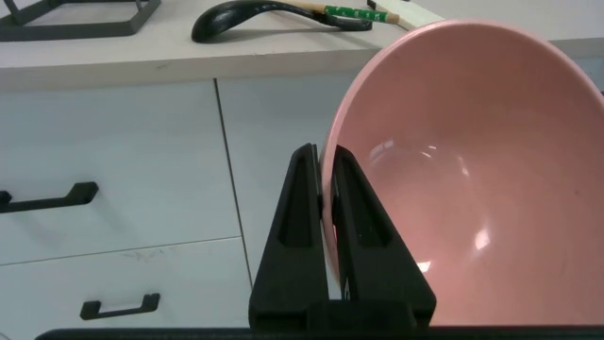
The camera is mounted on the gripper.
Of the surface at <52, 47> and the surface at <440, 219>, the camera is farther from the surface at <52, 47>.
The distance from the camera to the surface at <70, 211> is 0.335 meters.
The estimated distance from the surface at <52, 47> to the surface at <440, 219> is 0.329 meters.
Weighing the surface at <168, 173> against the surface at <493, 181> for camera distance, the nearer is the surface at <493, 181>.
